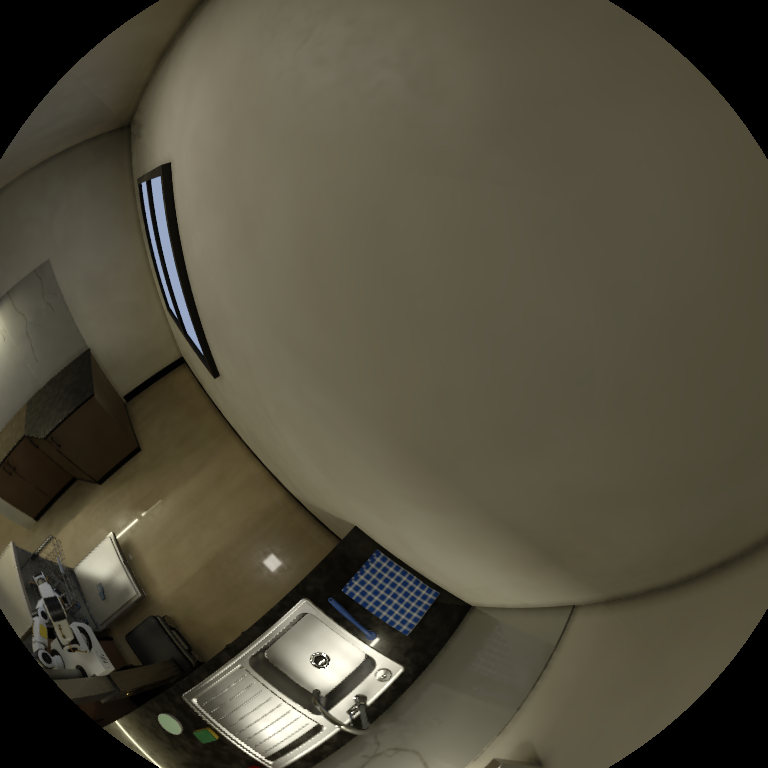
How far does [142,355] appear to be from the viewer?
197.8 centimetres

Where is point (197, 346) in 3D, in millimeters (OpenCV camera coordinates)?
(-1046, -210, 1241)

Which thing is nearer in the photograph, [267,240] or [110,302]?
[267,240]

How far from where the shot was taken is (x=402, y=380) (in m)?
0.35

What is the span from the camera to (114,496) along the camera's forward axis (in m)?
1.36

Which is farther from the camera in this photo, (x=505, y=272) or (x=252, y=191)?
(x=252, y=191)

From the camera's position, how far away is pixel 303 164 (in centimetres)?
23.9

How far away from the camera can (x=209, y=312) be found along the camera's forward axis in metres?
0.78

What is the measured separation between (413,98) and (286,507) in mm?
2141

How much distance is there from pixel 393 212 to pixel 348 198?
2.41 inches

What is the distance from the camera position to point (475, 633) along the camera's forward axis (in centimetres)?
61.6

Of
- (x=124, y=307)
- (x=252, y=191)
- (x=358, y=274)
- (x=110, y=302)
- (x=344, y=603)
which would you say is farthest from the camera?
(x=124, y=307)

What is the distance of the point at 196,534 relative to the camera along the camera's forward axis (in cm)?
144.1

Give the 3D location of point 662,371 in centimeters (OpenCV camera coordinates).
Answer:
(22.6, -1.0, 13.3)

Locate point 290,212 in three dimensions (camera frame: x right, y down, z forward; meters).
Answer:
(-0.128, -0.234, 0.299)

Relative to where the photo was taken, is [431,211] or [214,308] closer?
[431,211]

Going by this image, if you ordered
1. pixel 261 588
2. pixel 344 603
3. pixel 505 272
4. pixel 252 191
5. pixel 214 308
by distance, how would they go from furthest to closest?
pixel 261 588, pixel 344 603, pixel 214 308, pixel 252 191, pixel 505 272

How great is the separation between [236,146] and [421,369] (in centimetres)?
48.7

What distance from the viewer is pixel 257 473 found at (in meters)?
1.90

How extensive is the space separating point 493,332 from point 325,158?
263 mm

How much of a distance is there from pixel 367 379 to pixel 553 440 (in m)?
0.26

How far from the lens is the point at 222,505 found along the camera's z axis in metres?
1.65

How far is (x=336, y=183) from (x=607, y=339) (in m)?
0.30
